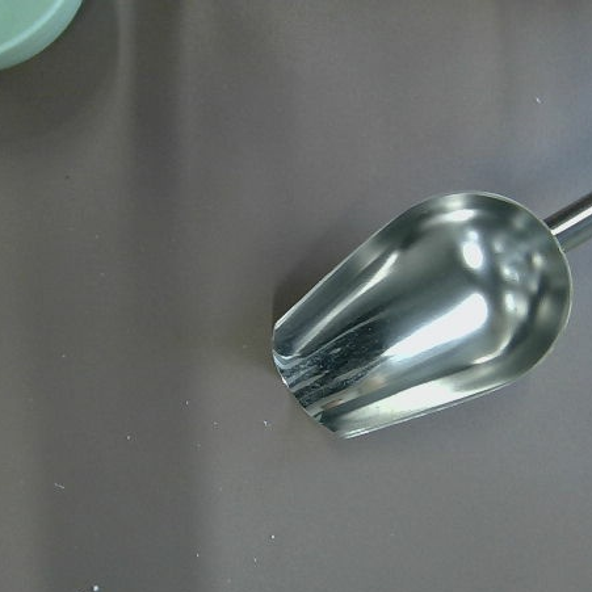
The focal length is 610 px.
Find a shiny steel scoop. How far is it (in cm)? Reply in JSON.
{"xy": [428, 315], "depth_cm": 29.8}
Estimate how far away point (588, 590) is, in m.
0.33
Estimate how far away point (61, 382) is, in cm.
33.0
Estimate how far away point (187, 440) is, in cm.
33.0
